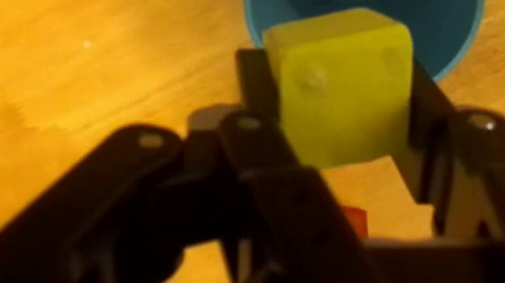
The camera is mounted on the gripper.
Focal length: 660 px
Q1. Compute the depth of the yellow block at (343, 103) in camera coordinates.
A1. ~144 millimeters

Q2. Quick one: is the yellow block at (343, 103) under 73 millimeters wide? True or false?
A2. True

